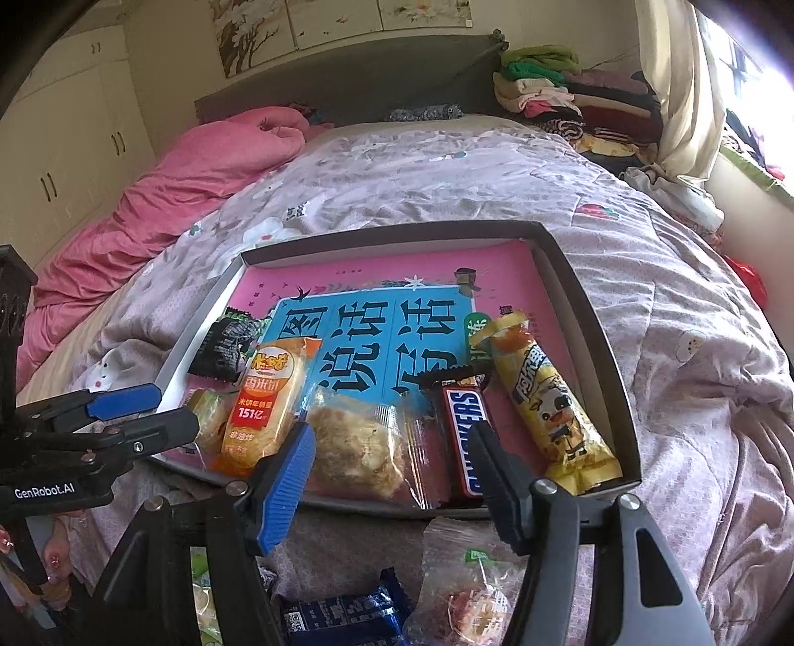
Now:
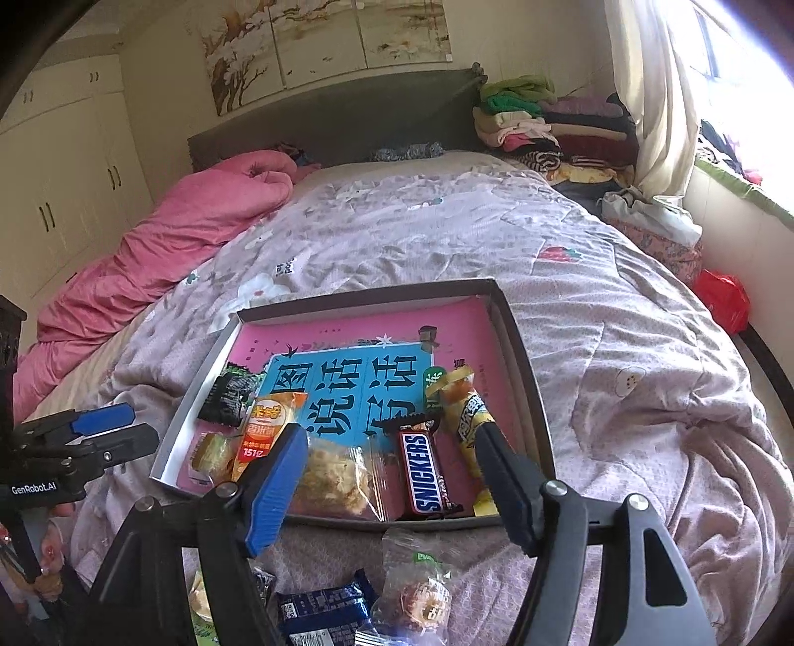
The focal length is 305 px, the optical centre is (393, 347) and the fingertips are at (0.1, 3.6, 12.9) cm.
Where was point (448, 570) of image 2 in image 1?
[505, 570]
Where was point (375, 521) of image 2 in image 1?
[413, 508]
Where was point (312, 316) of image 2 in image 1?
[327, 256]
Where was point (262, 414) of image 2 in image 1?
[264, 364]
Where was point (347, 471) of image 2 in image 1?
[376, 438]
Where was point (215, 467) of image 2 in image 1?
[202, 432]
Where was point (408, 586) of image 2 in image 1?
[457, 595]
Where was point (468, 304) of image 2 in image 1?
[510, 248]
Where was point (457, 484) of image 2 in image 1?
[519, 456]
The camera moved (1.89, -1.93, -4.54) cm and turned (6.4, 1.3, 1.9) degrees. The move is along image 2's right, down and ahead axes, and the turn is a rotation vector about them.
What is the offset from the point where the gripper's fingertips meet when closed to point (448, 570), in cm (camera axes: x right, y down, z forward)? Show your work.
In image 1: (505, 570)
Lens distortion: too large to triangulate
Depth by eye ≈ 13.6 cm
Right of the camera ≈ 3.1 cm
Down from the camera ≈ 12.5 cm
Offset = (right, down, depth) - fingertips = (3.1, 12.5, 13.6) - (0.1, 3.6, 12.9) = (3.0, 8.9, 0.7) cm
Between the fingers? no
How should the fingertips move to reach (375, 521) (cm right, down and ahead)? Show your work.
In image 1: (413, 508)
Lens distortion: too large to triangulate
Depth by eye ≈ 14.5 cm
Right of the camera ≈ -0.9 cm
Down from the camera ≈ 9.4 cm
Offset = (right, down, depth) - fingertips = (-0.9, 9.4, 14.5) - (0.1, 3.6, 12.9) = (-1.0, 5.8, 1.6) cm
Between the fingers? no
